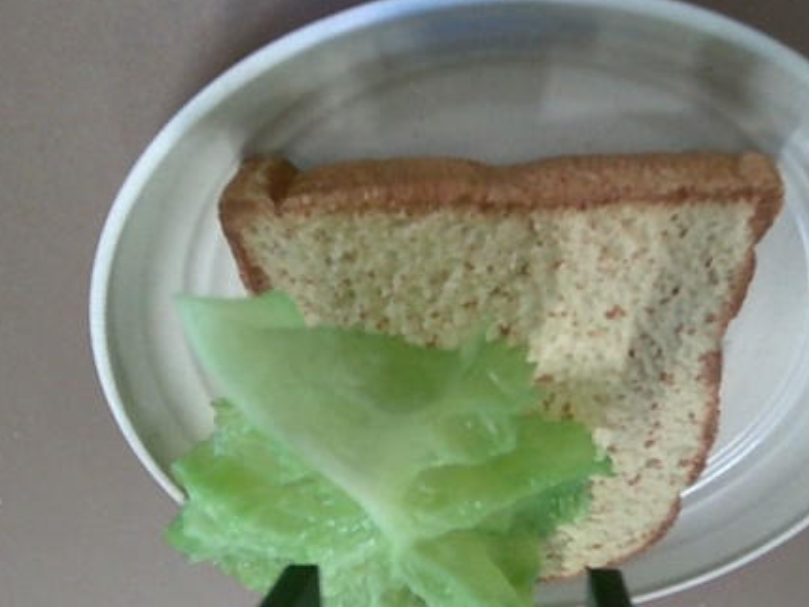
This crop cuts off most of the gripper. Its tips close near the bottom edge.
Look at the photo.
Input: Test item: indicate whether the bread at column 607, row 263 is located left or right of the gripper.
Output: right
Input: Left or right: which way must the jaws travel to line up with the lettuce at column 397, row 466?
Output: left
